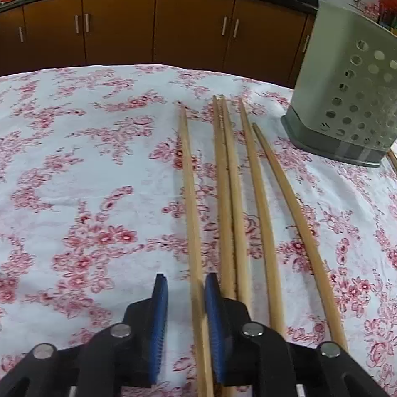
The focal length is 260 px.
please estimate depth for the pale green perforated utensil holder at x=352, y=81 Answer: It's roughly 17.2 cm from the lens.
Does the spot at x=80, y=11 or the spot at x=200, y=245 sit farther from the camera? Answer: The spot at x=80, y=11 is further.
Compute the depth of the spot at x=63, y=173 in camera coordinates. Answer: About 17.2 cm.
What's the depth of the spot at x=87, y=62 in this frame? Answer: 119.9 cm from the camera.
